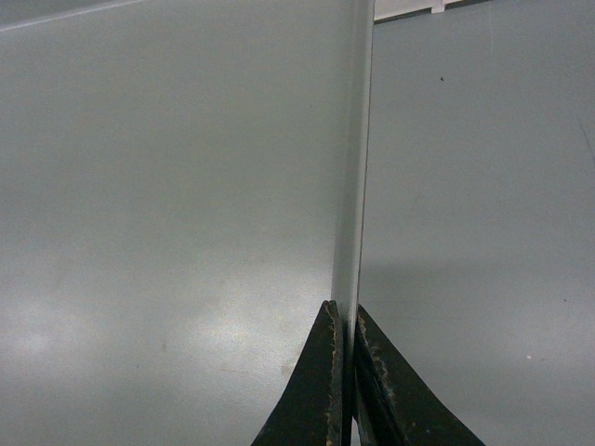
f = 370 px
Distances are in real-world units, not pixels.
1. The spot at pixel (172, 212) and the spot at pixel (23, 80): distance? Use a full sentence.
In the real scene, the spot at pixel (172, 212) and the spot at pixel (23, 80) are separated by 138 mm, point to point.
2. The spot at pixel (22, 358) and the spot at pixel (4, 293): distance? Use a full sentence.
In the real scene, the spot at pixel (22, 358) and the spot at pixel (4, 293) are separated by 29 mm, point to point.
3. The spot at pixel (302, 307) and the spot at pixel (38, 76): distance? Use a full sentence.
In the real scene, the spot at pixel (302, 307) and the spot at pixel (38, 76) are separated by 192 mm, point to point.
4. What's the depth of the spot at pixel (172, 212) in this frame? Use a full sentence.
Relative to the camera, the spot at pixel (172, 212) sits at a depth of 136 mm.
5. Check the photo: how much farther is the spot at pixel (22, 358) than the spot at pixel (302, 307)? Use a full sentence.
Subtracting the depth of the spot at pixel (302, 307) from that of the spot at pixel (22, 358) gives 20 mm.
